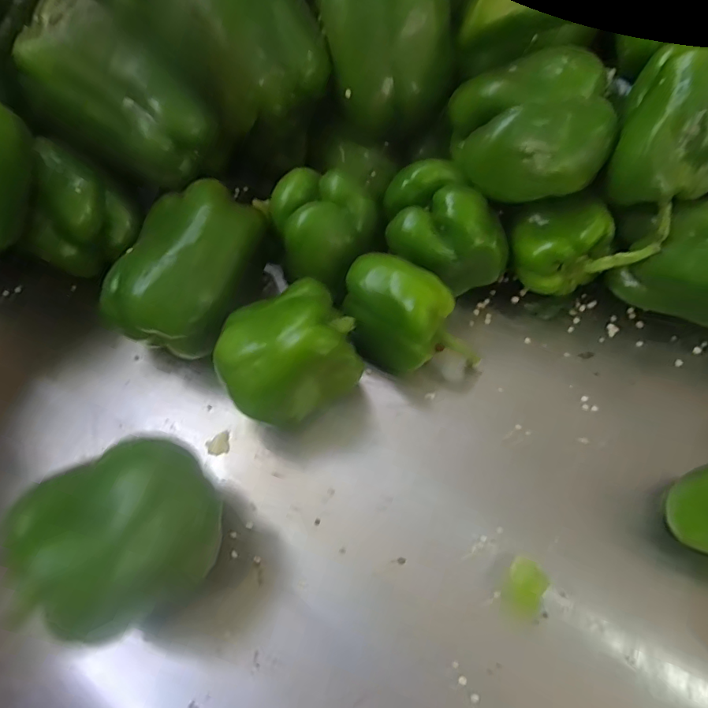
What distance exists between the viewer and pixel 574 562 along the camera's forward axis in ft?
1.000

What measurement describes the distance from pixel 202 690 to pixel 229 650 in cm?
2.4

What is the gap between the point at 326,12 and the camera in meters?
0.330

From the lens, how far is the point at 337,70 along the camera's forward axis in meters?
0.344

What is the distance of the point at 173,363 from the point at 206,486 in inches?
5.47

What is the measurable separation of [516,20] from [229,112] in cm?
20.8

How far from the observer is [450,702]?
276mm

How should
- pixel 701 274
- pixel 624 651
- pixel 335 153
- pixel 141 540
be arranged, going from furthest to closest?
pixel 335 153 → pixel 701 274 → pixel 624 651 → pixel 141 540

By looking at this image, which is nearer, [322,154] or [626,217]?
[626,217]

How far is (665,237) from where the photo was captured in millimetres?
333

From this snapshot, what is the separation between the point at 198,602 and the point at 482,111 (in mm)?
351

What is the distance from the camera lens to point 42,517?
239mm

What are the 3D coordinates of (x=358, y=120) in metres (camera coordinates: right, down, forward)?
(0.003, -0.172, 0.364)

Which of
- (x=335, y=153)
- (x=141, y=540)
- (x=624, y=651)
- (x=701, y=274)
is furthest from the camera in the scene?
(x=335, y=153)

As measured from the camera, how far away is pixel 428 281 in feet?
1.073

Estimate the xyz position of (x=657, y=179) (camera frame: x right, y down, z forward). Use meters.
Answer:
(0.192, -0.110, 0.312)

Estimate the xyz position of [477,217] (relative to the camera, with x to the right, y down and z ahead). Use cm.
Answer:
(8.5, -9.3, 33.8)

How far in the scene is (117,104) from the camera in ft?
1.050

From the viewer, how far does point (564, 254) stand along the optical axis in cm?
34.8

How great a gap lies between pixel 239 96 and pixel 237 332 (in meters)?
0.165

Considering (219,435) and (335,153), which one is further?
(335,153)

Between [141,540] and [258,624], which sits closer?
[141,540]

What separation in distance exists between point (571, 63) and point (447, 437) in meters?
0.254
